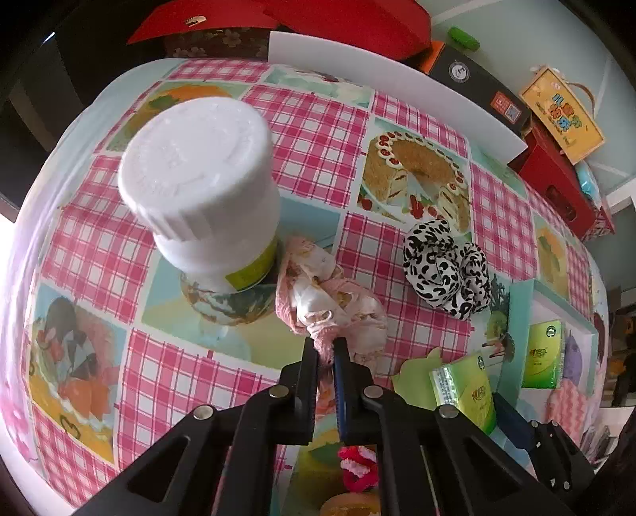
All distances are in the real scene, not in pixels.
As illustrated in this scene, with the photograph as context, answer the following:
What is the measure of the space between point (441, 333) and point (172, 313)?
0.602 feet

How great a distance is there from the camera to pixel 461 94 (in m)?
0.209

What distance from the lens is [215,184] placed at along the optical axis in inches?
2.08

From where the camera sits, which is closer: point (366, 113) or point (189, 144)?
point (189, 144)

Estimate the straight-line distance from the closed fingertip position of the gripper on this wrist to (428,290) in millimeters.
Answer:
69

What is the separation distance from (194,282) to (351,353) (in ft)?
0.340

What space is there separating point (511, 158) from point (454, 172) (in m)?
0.189

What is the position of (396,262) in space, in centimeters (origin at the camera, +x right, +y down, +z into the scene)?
(5.3, -1.2, 16.7)

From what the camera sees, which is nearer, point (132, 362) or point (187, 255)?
point (187, 255)

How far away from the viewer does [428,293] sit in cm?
13.4

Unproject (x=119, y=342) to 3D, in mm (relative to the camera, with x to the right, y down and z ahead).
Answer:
(-134, 42, 116)

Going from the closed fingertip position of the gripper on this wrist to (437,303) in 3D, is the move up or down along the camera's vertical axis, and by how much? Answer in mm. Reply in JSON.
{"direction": "up", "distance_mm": 20}

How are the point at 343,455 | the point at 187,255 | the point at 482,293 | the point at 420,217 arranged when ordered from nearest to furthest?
1. the point at 187,255
2. the point at 343,455
3. the point at 482,293
4. the point at 420,217

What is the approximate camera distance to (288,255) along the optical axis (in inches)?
5.02

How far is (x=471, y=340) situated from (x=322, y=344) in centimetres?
13.3

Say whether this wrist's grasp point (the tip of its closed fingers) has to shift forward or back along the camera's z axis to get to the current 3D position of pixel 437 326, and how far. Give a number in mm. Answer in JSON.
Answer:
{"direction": "forward", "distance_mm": 32}

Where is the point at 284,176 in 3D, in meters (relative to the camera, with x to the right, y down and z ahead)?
(-0.027, -0.075, 0.166)

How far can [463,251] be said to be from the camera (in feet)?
0.513

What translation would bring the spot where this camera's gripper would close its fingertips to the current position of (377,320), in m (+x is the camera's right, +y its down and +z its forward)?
(0.031, -0.012, 0.003)

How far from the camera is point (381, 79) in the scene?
225 millimetres

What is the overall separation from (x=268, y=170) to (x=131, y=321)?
137mm

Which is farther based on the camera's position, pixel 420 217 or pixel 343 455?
pixel 420 217

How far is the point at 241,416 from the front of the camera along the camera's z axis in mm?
62

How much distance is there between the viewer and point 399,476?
0.132 feet

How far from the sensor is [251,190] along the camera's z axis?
2.39 inches

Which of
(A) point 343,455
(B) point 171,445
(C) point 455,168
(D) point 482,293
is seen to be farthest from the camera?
(C) point 455,168

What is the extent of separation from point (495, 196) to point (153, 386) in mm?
353
